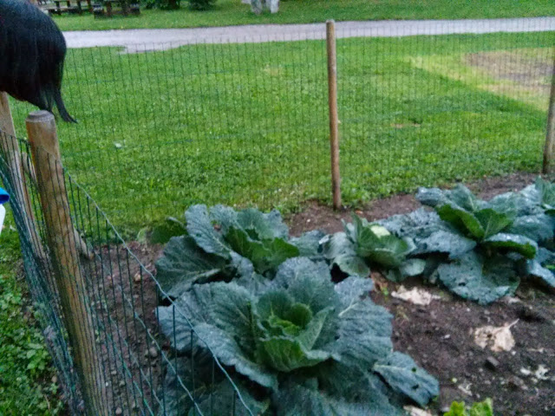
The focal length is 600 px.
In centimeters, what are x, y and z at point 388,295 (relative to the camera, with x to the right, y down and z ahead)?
(72, 57, 388)

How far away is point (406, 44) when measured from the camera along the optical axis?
1052 cm

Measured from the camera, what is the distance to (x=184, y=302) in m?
3.11

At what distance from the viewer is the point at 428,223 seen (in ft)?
14.3

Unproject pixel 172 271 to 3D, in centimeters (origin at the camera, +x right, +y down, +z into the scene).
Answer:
(-65, 39, 370)

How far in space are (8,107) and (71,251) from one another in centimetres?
201

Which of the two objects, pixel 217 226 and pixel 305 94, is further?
pixel 305 94

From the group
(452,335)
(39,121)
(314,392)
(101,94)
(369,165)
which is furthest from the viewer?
(101,94)

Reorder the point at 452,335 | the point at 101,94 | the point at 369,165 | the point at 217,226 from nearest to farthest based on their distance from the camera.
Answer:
the point at 452,335 < the point at 217,226 < the point at 369,165 < the point at 101,94

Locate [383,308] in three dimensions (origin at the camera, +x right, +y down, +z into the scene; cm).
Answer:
(54, 52, 307)

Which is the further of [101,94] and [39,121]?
[101,94]

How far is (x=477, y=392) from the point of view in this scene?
312cm

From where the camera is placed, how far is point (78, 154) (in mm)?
6148

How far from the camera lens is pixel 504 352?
3385 mm

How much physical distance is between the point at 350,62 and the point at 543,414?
7.47 metres

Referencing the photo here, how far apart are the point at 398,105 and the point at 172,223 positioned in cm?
456

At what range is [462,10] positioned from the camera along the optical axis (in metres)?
17.5

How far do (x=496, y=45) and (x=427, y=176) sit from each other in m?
4.30

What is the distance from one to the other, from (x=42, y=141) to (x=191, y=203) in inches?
119

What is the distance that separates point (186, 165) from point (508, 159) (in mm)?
3289

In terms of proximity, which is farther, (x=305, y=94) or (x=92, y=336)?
(x=305, y=94)

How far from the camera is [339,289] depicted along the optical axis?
11.1 feet

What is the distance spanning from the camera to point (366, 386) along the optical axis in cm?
289
